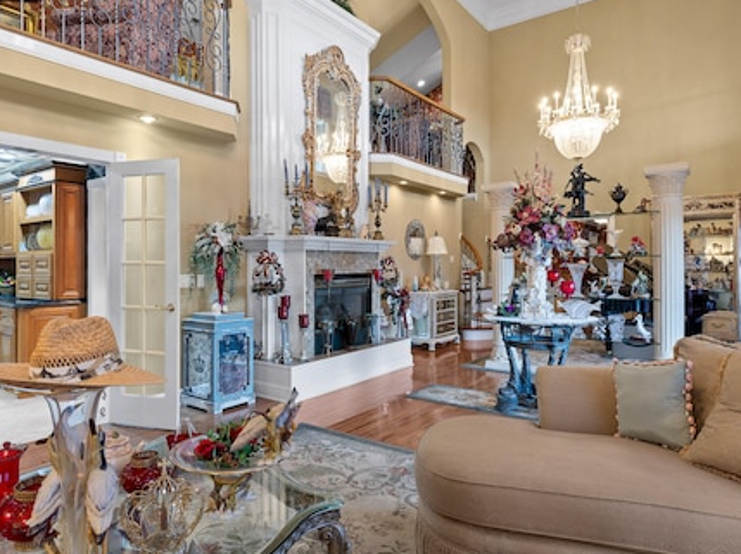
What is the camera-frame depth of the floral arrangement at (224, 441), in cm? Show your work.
Edge pixels: (193, 448), (261, 448)
Real size across the view ≈ 23.2 cm
Size in pixels = 261 − 193 = 68 px
Focal length ≈ 510 px
Distance = focal length × real size ÷ size in pixels = 510 × 23.2 ÷ 68 = 174.0 cm
